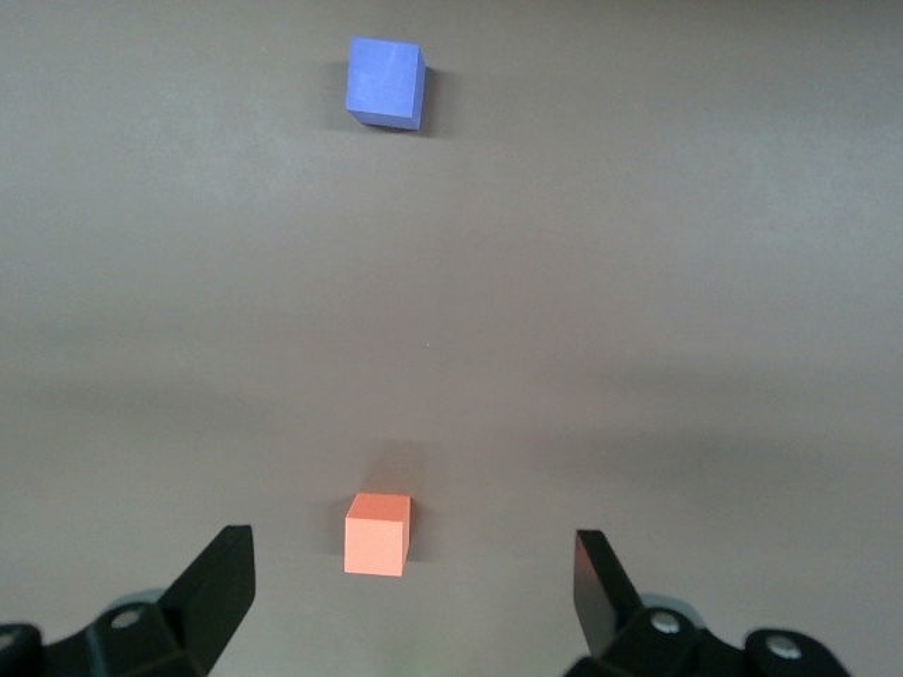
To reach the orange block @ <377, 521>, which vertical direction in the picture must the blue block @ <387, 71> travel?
Down
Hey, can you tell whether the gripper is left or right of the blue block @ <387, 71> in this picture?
Right
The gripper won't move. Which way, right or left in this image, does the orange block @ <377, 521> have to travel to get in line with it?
Right
